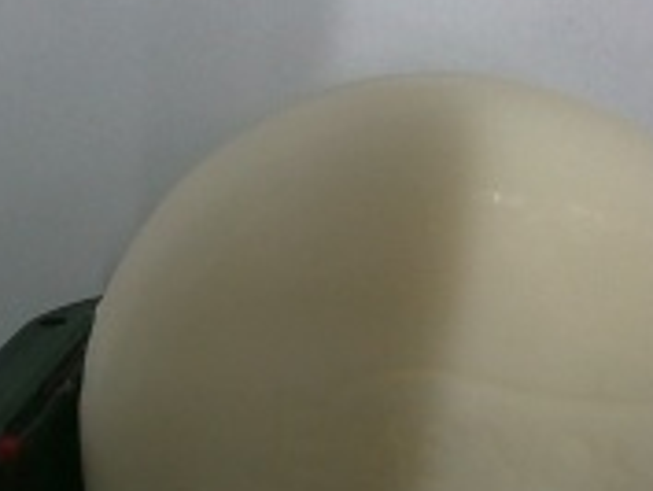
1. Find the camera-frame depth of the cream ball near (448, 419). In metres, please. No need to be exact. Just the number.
0.06
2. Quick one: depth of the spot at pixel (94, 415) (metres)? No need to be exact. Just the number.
0.07
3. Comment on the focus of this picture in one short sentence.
The image is soft and blurry, with little fine detail.
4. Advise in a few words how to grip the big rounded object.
Grip gently, as it may be slippery
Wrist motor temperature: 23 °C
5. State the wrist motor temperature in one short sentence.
The wrist motor temperature is 23 °C.
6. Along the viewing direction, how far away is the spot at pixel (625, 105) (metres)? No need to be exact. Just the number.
0.10
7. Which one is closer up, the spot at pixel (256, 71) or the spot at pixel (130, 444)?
spot at pixel (130, 444)
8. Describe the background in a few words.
Plain pale grey surface
